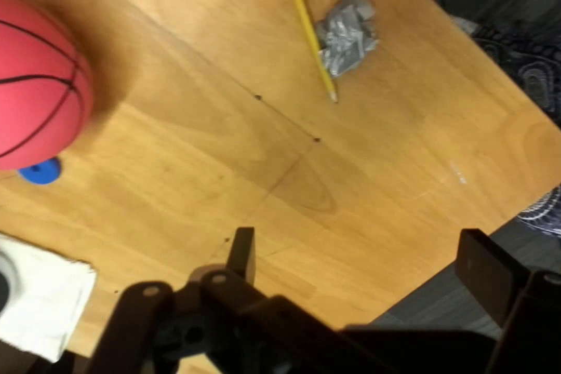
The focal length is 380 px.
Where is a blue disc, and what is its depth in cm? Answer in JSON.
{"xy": [42, 173], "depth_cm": 36.6}
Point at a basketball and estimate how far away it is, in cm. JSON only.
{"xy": [22, 79], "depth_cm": 23.0}
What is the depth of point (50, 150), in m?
0.271
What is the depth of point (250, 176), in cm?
38.1
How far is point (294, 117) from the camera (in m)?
0.346
